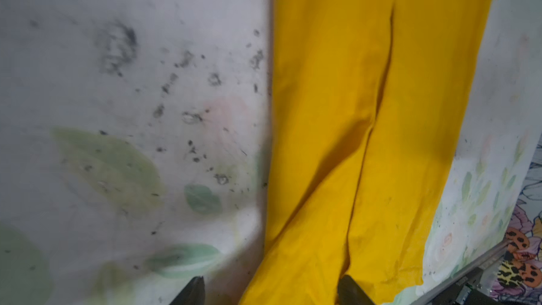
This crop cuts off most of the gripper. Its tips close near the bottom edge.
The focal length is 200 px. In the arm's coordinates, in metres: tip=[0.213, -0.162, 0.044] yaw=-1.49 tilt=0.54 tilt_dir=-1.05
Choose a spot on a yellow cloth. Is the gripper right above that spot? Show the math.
Yellow cloth: pixel (374, 63)
Spot straight below the gripper: (242, 248)
Gap right in the image ≈ 0.091 m
Gap up in the image ≈ 0.106 m
Image right, in the arm's axes = (cos(yaw), sin(yaw)) = (cos(-1.49), sin(-1.49)) = (0.081, -0.997)
Image up, in the arm's axes = (-sin(yaw), cos(yaw)) = (0.997, 0.081)
Move = gap right · image right + gap up · image up = 0.091 · (0.081, -0.997) + 0.106 · (0.997, 0.081) = (0.113, -0.082) m
Goal = tip + move = (0.213, -0.162) + (0.113, -0.082) = (0.326, -0.244) m
Distance to move = √(0.113² + (-0.082)²) = 0.140 m
Lined up (within 0.02 m)? 0.140 ≥ 0.02, so no
